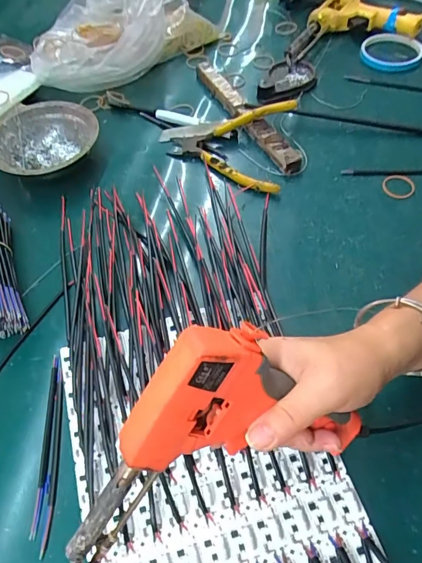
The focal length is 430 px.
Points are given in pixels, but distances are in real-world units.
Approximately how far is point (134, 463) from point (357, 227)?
1.113 feet

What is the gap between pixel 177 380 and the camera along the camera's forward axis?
0.699 feet

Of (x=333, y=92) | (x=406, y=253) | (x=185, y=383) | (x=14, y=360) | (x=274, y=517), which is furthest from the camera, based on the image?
(x=333, y=92)

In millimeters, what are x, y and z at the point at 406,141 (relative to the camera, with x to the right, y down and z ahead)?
(236, -167, 526)

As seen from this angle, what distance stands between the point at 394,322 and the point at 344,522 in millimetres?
148

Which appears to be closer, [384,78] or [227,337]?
[227,337]

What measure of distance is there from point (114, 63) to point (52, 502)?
0.496 metres

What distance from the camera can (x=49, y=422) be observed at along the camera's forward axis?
349 mm

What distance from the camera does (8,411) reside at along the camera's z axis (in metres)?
0.354

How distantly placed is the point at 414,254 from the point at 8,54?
22.28 inches

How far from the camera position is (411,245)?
440 millimetres

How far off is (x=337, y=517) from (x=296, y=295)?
0.190 meters

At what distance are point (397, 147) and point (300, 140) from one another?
115mm

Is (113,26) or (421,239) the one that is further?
(113,26)

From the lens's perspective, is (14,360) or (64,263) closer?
(14,360)

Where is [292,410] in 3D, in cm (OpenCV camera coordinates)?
(4.5, 7.2, 23.3)

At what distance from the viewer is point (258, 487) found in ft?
1.023

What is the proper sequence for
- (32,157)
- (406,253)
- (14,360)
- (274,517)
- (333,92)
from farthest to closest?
1. (333,92)
2. (32,157)
3. (406,253)
4. (14,360)
5. (274,517)

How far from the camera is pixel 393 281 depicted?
1.358 feet

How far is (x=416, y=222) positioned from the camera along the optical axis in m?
0.455

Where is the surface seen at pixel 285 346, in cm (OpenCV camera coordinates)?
(4.6, 4.0, 26.1)

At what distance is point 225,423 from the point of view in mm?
238

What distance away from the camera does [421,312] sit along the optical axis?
0.283 meters
